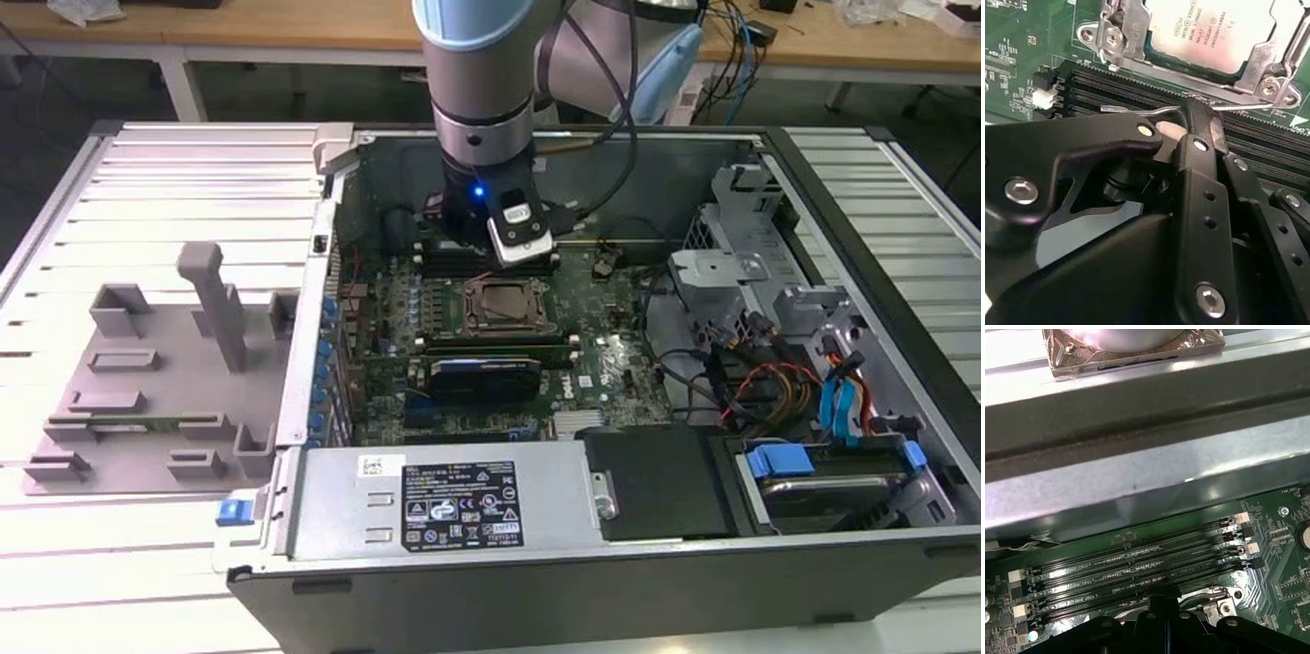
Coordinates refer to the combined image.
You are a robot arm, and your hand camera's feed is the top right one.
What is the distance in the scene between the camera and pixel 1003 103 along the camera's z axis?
0.202 m

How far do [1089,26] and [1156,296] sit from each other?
126 mm

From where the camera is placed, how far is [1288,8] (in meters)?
0.131

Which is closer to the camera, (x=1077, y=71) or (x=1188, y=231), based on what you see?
(x=1188, y=231)

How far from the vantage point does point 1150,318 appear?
0.211ft

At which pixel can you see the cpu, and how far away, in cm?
[1210, 6], 13.5 cm

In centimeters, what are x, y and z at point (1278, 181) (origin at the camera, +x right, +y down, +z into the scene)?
(7.0, 1.0, 19.4)

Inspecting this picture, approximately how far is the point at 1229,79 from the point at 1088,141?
87 millimetres

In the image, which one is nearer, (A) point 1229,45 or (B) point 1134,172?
(B) point 1134,172

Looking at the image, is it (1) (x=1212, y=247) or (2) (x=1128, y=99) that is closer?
(1) (x=1212, y=247)

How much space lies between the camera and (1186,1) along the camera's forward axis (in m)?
0.136

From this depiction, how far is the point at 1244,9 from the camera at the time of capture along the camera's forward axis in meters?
0.133

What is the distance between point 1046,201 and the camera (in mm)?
73

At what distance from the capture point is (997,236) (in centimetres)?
6.9

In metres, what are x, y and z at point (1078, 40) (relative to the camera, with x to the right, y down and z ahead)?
(-0.031, -0.055, 0.166)

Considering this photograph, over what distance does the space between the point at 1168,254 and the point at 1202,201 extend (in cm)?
1.8

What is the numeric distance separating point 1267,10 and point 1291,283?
0.101 m

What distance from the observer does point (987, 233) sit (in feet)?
0.227
